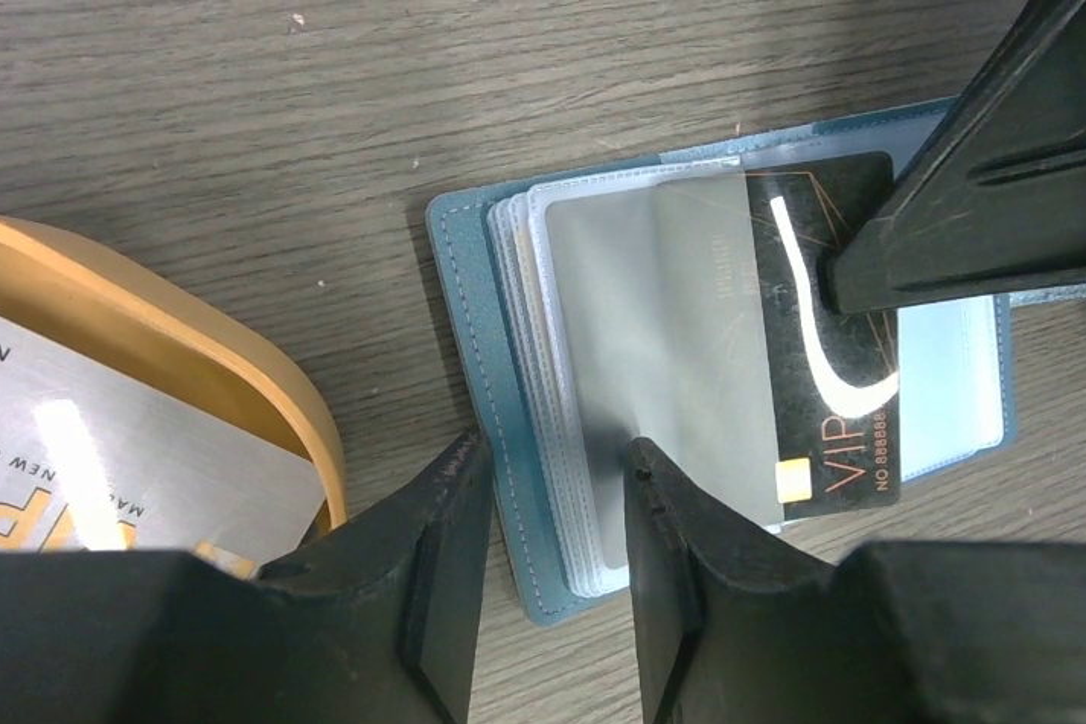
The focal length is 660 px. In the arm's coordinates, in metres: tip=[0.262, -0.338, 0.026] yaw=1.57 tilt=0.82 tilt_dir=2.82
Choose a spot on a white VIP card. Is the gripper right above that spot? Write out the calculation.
White VIP card: at (70, 461)
Spot straight below the gripper: (554, 448)
Offset right in the picture ≈ -0.092 m
Offset up in the picture ≈ 0.005 m
Picture right, in the arm's axes = (cos(yaw), sin(yaw)) = (cos(1.57), sin(1.57)) = (0.001, 1.000)
Picture up, in the arm's axes = (-sin(yaw), cos(yaw)) = (-1.000, 0.001)
Move = offset right × picture right + offset up × picture up = -0.092 × (0.001, 1.000) + 0.005 × (-1.000, 0.001) = (-0.005, -0.092) m
Target = tip + move = (0.262, -0.338) + (-0.005, -0.092) = (0.257, -0.430) m
Length of the move = √((-0.005)² + (-0.092)²) = 0.092 m
Lined up (within 0.02 m)? 0.092 ≥ 0.02, so no
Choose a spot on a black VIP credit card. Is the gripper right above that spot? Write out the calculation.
Black VIP credit card: at (833, 351)
Spot straight below the gripper: (554, 448)
Offset right in the picture ≈ 0.065 m
Offset up in the picture ≈ 0.022 m
Picture right, in the arm's axes = (cos(yaw), sin(yaw)) = (cos(1.57), sin(1.57)) = (0.001, 1.000)
Picture up, in the arm's axes = (-sin(yaw), cos(yaw)) = (-1.000, 0.001)
Move = offset right × picture right + offset up × picture up = 0.065 × (0.001, 1.000) + 0.022 × (-1.000, 0.001) = (-0.022, 0.065) m
Target = tip + move = (0.262, -0.338) + (-0.022, 0.065) = (0.240, -0.273) m
Length of the move = √((-0.022)² + 0.065²) = 0.069 m
Lined up (within 0.02 m)? 0.069 ≥ 0.02, so no
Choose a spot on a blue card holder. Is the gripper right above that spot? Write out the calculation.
Blue card holder: at (891, 130)
Spot straight below the gripper: (554, 448)
Offset right in the picture ≈ 0.091 m
Offset up in the picture ≈ 0.078 m
Picture right, in the arm's axes = (cos(yaw), sin(yaw)) = (cos(1.57), sin(1.57)) = (0.001, 1.000)
Picture up, in the arm's axes = (-sin(yaw), cos(yaw)) = (-1.000, 0.001)
Move = offset right × picture right + offset up × picture up = 0.091 × (0.001, 1.000) + 0.078 × (-1.000, 0.001) = (-0.078, 0.091) m
Target = tip + move = (0.262, -0.338) + (-0.078, 0.091) = (0.184, -0.247) m
Length of the move = √((-0.078)² + 0.091²) = 0.120 m
Lined up (within 0.02 m)? 0.120 ≥ 0.02, so no
